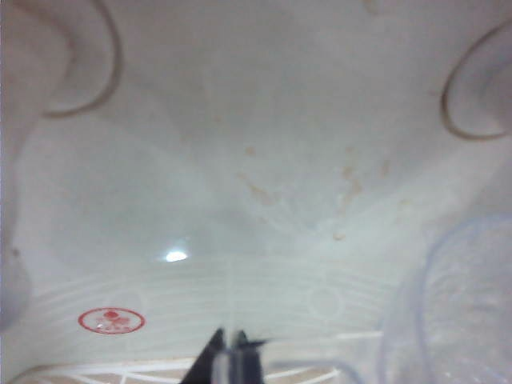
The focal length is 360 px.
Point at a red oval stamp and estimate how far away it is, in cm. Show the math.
Position in the image: (110, 321)
Endpoints: (78, 321), (145, 321)
Apparent size = 145 - 78 = 67 px
True size ~ 2.7 cm
Depth = focal length * true size / apparent size = 360 * 2.7 / 67 = 14.5 cm
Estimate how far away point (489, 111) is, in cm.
8.9
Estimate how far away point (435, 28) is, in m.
0.073
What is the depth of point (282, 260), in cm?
13.0
